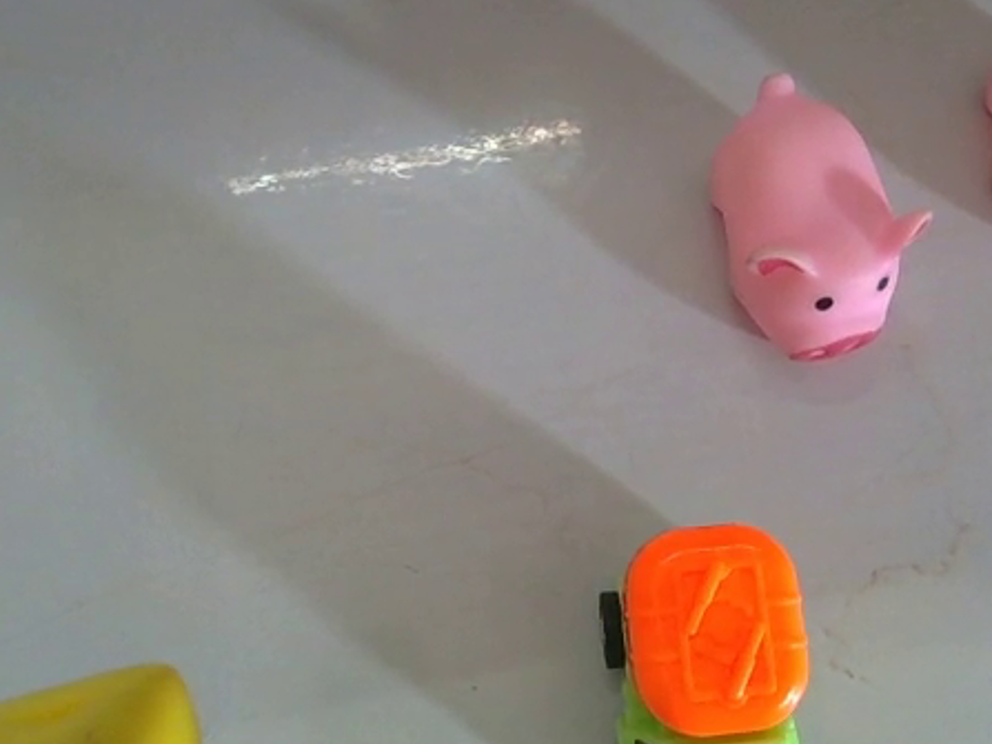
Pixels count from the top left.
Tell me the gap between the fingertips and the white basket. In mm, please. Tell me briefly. This photo doesn't show any white basket.
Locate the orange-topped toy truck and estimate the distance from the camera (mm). 711,662, 120 mm
